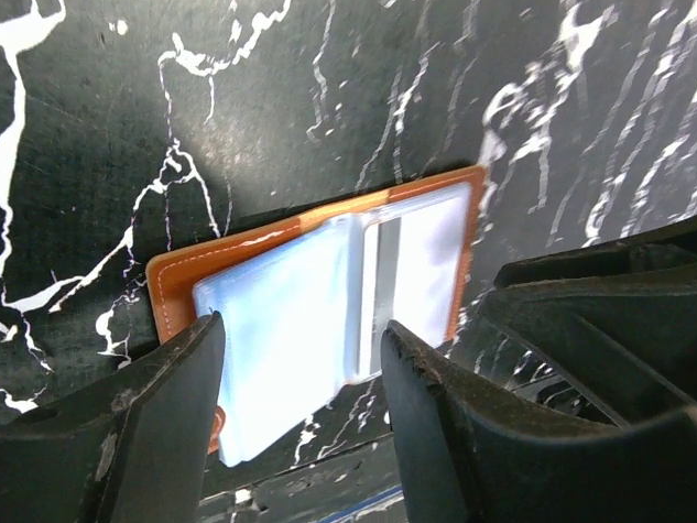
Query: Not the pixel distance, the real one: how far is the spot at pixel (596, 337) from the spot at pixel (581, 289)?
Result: Estimated: 2.0 cm.
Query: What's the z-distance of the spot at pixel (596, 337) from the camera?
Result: The depth is 18.6 cm.
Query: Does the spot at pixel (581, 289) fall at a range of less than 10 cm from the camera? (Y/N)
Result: N
